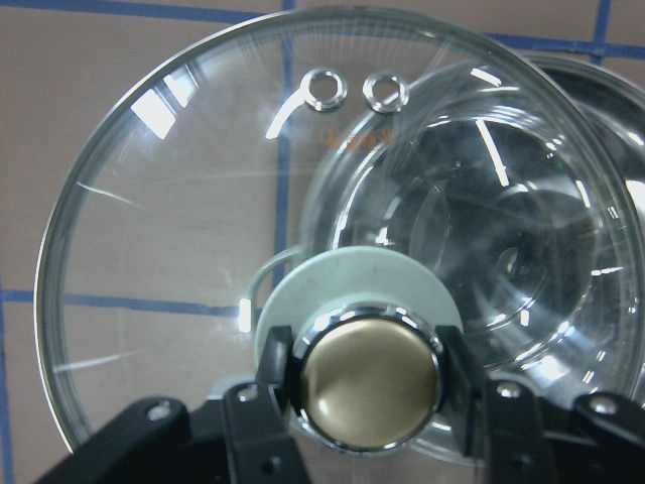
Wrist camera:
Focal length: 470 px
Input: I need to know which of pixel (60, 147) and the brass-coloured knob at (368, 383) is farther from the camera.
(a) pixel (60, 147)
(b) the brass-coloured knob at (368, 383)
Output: (a) pixel (60, 147)
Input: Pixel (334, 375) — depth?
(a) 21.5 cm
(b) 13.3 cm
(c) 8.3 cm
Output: (b) 13.3 cm
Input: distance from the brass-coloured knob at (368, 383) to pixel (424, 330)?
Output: 2.2 cm.
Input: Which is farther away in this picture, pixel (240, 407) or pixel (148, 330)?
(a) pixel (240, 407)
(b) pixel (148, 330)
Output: (b) pixel (148, 330)
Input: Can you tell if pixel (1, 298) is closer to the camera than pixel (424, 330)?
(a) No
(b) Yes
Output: (a) No
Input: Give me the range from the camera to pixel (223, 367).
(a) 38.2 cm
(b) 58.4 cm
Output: (a) 38.2 cm
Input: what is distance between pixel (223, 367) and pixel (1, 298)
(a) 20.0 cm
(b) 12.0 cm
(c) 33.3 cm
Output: (a) 20.0 cm
